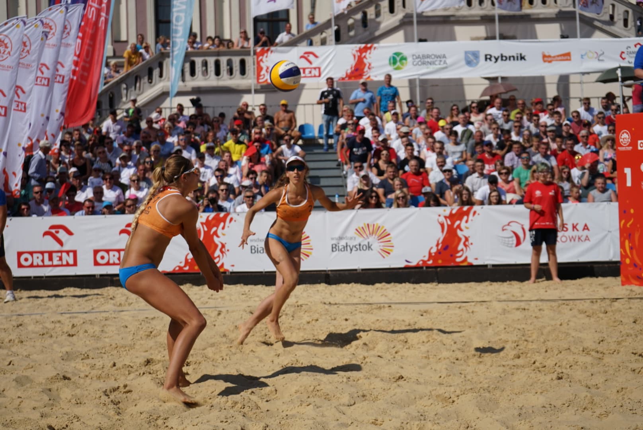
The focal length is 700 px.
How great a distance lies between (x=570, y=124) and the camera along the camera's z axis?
52.8 feet

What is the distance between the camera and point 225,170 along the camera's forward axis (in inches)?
556

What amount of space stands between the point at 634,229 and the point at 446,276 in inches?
131

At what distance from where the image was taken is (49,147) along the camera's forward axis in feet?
47.9

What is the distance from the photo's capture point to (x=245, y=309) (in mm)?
8711

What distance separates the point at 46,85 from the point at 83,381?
7788 mm

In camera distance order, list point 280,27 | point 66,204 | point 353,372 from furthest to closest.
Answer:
point 280,27 > point 66,204 > point 353,372

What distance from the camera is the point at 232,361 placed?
6.32 m

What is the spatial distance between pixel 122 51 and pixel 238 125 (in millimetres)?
10368

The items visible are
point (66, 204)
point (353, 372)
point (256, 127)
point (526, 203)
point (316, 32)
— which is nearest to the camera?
point (353, 372)

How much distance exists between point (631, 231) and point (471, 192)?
4.38 meters

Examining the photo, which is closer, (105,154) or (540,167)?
(540,167)

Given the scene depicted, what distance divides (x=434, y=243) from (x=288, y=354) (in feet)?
18.2

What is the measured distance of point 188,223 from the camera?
16.4 ft

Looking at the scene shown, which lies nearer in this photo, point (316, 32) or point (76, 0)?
point (76, 0)

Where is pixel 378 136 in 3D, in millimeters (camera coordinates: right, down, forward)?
(1211, -1667, 14922)

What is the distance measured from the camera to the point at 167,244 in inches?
205

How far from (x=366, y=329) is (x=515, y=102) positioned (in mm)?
12233

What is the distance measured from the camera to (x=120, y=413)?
4887mm

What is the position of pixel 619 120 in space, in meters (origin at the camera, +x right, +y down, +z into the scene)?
(3.78, -1.20, 8.91)

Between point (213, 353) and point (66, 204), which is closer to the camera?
point (213, 353)

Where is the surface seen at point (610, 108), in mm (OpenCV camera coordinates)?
(6841, -2516, 16625)

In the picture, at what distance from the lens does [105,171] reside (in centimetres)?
1466
